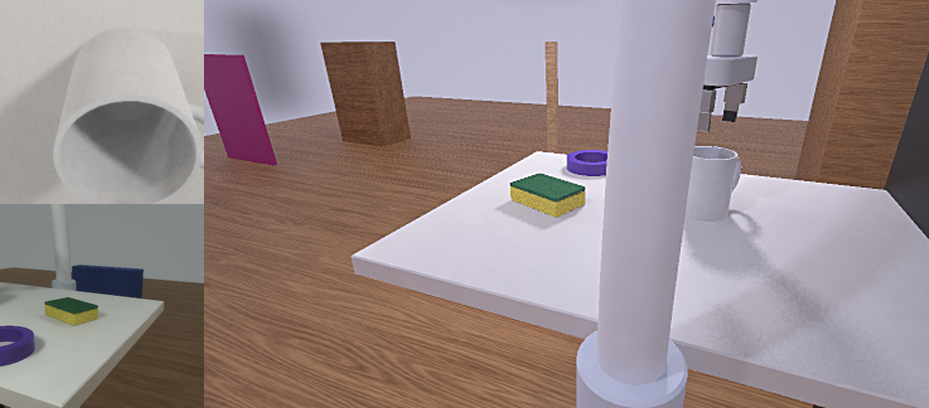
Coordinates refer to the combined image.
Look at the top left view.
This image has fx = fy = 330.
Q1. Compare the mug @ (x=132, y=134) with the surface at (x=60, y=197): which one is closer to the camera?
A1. the mug @ (x=132, y=134)

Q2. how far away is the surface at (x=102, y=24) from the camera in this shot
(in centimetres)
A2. 24 centimetres

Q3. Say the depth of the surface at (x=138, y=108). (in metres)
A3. 0.27 metres

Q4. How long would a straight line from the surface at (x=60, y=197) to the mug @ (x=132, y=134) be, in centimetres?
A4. 12 centimetres

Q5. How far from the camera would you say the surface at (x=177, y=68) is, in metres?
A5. 0.25 metres

